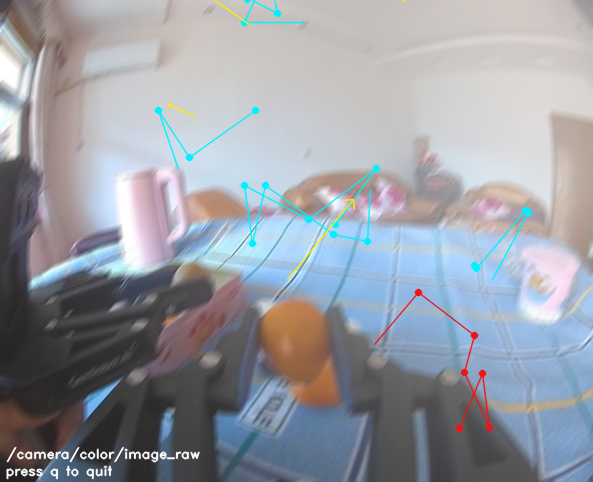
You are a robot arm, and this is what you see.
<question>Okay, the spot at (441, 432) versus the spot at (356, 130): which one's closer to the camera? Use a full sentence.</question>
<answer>Of the two, the spot at (441, 432) and the spot at (356, 130), the one nearest the camera is the spot at (441, 432).</answer>
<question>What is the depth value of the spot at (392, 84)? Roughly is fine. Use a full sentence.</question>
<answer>The range from the camera to the spot at (392, 84) is 3.4 metres.</answer>
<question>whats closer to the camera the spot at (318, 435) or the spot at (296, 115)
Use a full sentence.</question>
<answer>Weighing the spot at (318, 435) against the spot at (296, 115) for camera distance, the nearer is the spot at (318, 435).</answer>
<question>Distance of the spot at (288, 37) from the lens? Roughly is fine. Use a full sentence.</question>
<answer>The camera sees the spot at (288, 37) at a depth of 2.4 metres.</answer>
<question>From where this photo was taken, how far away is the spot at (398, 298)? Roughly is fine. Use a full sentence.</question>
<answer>Along the camera's viewing axis, the spot at (398, 298) is 0.3 metres out.</answer>
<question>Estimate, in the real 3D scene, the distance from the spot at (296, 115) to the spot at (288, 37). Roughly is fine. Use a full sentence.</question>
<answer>The spot at (288, 37) lies at a distance from the spot at (296, 115) of about 1.2 metres.</answer>
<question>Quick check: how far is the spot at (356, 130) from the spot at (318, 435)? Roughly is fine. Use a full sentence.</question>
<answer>The real-world distance between the spot at (356, 130) and the spot at (318, 435) is approximately 3.6 metres.</answer>
